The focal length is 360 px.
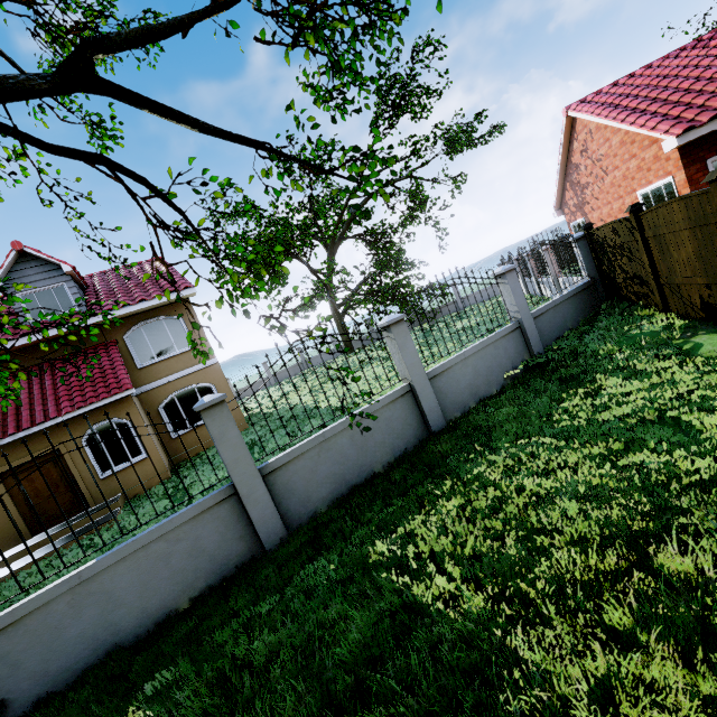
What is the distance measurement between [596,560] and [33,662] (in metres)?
6.36

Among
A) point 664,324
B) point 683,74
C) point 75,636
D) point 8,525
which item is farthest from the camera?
point 683,74

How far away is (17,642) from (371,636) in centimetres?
435

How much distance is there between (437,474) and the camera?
5594 mm

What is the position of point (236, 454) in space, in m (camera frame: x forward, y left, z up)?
(5.48, 1.86, -1.46)

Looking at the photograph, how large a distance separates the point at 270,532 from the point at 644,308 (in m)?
9.64

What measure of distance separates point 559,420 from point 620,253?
5.76 meters

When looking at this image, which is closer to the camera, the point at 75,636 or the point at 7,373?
the point at 75,636

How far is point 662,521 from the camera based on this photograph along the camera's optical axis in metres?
3.23

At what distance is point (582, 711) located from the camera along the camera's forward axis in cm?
217

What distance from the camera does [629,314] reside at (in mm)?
9133

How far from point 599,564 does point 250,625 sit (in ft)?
12.3

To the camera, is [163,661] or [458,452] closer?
[163,661]

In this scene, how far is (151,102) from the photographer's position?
340 centimetres

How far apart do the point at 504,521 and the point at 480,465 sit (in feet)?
4.38

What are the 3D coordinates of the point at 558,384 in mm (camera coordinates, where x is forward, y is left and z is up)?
(6957, -3881, -511)

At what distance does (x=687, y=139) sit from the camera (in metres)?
8.98

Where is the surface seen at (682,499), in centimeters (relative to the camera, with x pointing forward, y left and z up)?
(335, -303, -131)

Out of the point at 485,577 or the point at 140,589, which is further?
the point at 140,589

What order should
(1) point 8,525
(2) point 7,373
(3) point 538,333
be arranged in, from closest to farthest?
1. (2) point 7,373
2. (3) point 538,333
3. (1) point 8,525

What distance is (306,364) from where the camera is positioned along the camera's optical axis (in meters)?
34.0

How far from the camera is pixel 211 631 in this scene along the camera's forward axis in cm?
430

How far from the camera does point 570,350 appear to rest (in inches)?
336
